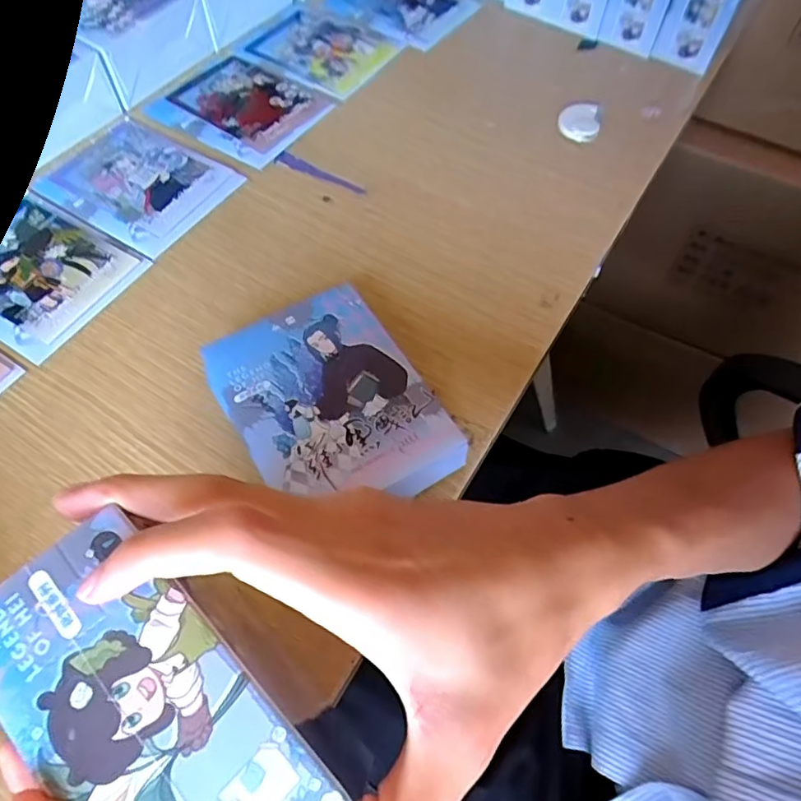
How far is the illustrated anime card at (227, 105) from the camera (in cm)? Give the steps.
Edges: (144, 111), (334, 104)
Real span ~ 16.9 cm
Span in pixels = sqrt((334 - 144)**2 + (111 - 104)**2) = 190 px
Focal length ~ 550 px
Depth = focal length * real span / span in pixels = 550 * 16.9 / 190 = 48.9 cm
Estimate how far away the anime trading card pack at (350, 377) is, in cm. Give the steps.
Edges: (298, 303), (413, 497)
Real span ~ 14.0 cm
Span in pixels = sqrt((413 - 298)**2 + (497 - 303)**2) = 226 px
Depth = focal length * real span / span in pixels = 550 * 14.0 / 226 = 34.1 cm
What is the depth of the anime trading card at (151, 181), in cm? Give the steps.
Edges: (32, 186), (244, 177)
Real span ~ 17.3 cm
Span in pixels = sqrt((244 - 32)**2 + (186 - 177)**2) = 212 px
Depth = focal length * real span / span in pixels = 550 * 17.3 / 212 = 44.9 cm
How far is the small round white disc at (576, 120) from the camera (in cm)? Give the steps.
Edges: (557, 122), (601, 122)
Real span ~ 3.9 cm
Span in pixels = 601 - 557 = 44 px
Depth = focal length * real span / span in pixels = 550 * 3.9 / 44 = 48.8 cm
